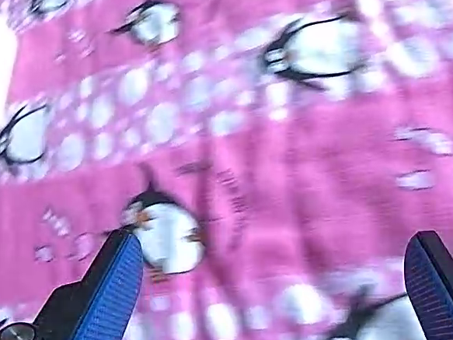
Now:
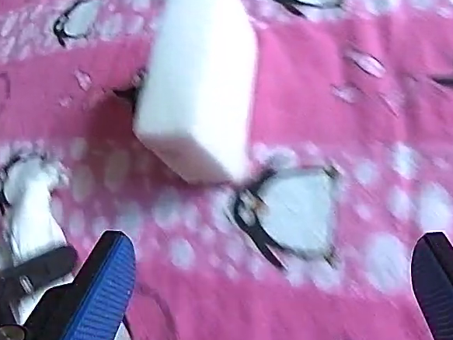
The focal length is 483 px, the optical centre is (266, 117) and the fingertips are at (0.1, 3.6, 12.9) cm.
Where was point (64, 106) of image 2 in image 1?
out of view
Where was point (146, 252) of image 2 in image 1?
out of view
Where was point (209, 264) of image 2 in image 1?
out of view
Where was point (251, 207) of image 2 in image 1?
[3, 142]
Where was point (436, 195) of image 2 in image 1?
[102, 102]
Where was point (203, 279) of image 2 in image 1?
out of view
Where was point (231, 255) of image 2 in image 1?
out of view
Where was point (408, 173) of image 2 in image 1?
[87, 93]
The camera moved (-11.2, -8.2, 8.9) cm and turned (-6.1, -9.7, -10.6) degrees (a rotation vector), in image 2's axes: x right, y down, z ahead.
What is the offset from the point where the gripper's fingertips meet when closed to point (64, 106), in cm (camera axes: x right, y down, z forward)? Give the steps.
Match in image 1: out of view, so can't triangulate
Estimated depth ~ 30.6 cm
Right of the camera ~ -13.7 cm
Down from the camera ~ -0.8 cm
Offset = (right, down, depth) - fingertips = (-13.7, -0.8, 30.6) - (0.1, 3.6, 12.9) = (-13.8, -4.4, 17.7) cm
Would the fingertips close on that exact spot? no
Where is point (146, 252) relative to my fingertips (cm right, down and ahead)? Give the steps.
Match in image 1: out of view, so can't triangulate
Estimated depth ~ 22.5 cm
Right of the camera ~ -5.9 cm
Down from the camera ~ 6.6 cm
Offset = (right, down, depth) - fingertips = (-5.9, 6.6, 22.5) - (0.1, 3.6, 12.9) = (-6.0, 3.0, 9.6) cm
Would the fingertips close on that exact spot? no
